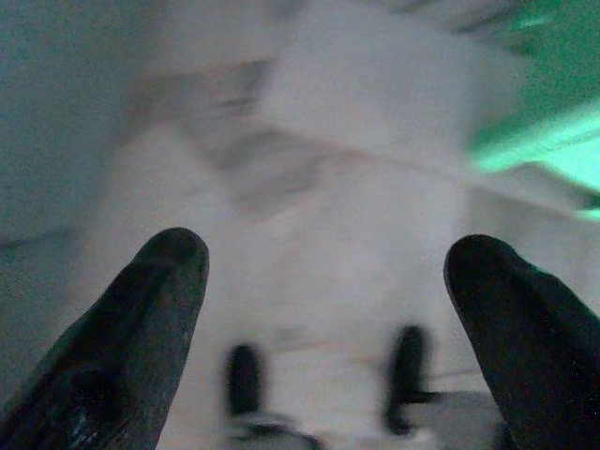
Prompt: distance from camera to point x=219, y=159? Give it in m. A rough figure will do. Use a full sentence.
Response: Along the camera's viewing axis, point x=219, y=159 is 0.69 m out.

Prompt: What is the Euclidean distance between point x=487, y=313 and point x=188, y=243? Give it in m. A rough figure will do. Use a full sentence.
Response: A string stretched from point x=487, y=313 to point x=188, y=243 would measure 0.07 m.

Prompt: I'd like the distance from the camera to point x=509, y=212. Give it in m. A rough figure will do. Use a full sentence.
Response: Along the camera's viewing axis, point x=509, y=212 is 0.75 m out.

